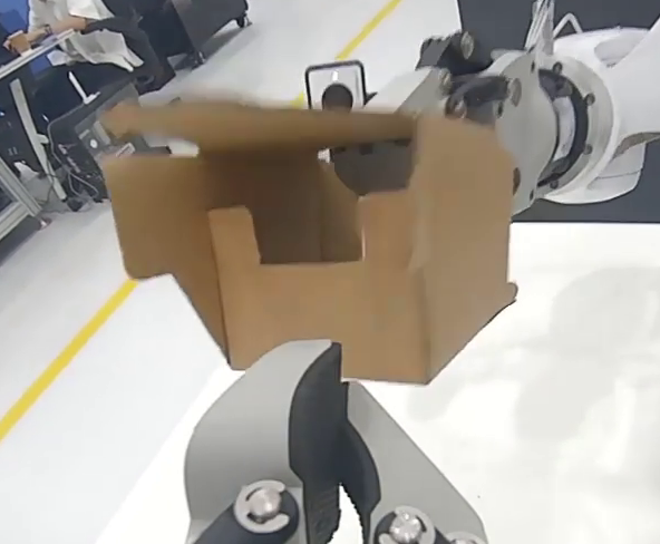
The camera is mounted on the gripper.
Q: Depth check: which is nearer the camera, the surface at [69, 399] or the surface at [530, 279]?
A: the surface at [530, 279]
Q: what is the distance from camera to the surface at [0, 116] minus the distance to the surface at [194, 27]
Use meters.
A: approximately -1.26 m
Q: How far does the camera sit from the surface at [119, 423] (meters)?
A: approximately 1.62 m
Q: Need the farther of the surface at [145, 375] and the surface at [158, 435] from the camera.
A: the surface at [145, 375]
